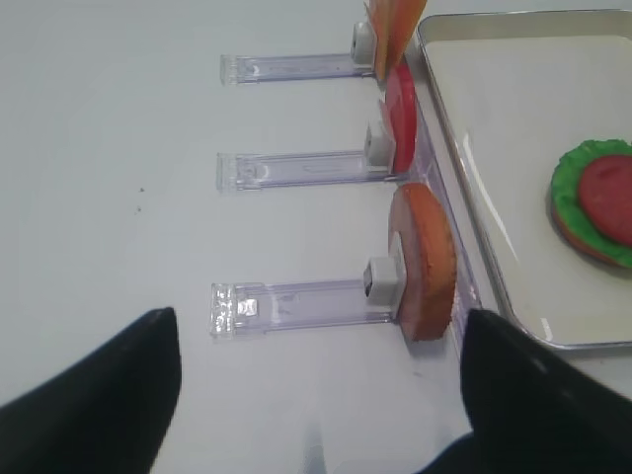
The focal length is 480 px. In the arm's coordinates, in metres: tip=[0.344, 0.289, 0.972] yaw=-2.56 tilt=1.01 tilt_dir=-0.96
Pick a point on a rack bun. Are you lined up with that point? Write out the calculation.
Rack bun: pixel (428, 259)
Spot straight below the gripper: (329, 468)
Offset right in the picture ≈ 0.055 m
Offset up in the picture ≈ 0.084 m
Picture right, in the arm's axes = (cos(yaw), sin(yaw)) = (cos(-2.56), sin(-2.56)) = (-0.836, -0.549)
Picture up, in the arm's axes = (-sin(yaw), cos(yaw)) = (0.549, -0.836)
Move = offset right * picture right + offset up * picture up = 0.055 * (-0.836, -0.549) + 0.084 * (0.549, -0.836) = (0.000, -0.100) m
Goal = tip + move = (0.344, 0.289) + (0.000, -0.100) = (0.344, 0.189) m
Distance to move = sqrt(0.000^2 + (-0.100)^2) = 0.100 m
Lined up (within 0.02 m)? 0.100 >= 0.02, so no
